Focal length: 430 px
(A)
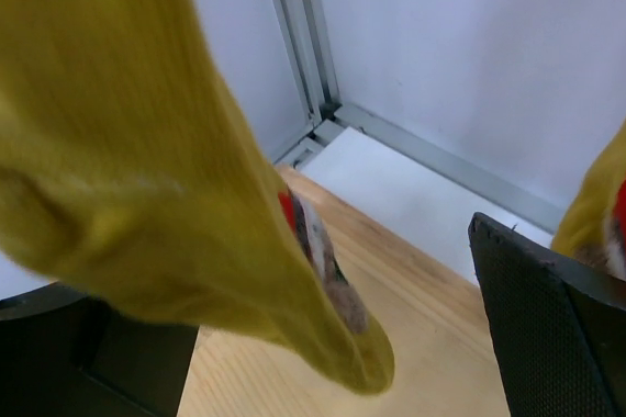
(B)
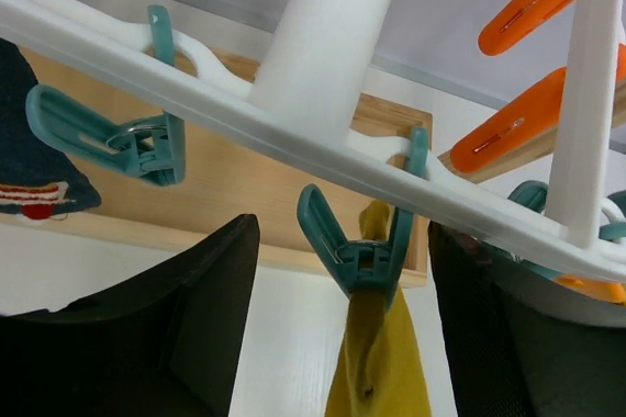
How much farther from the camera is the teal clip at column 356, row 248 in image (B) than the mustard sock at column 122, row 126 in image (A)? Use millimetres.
69 millimetres.
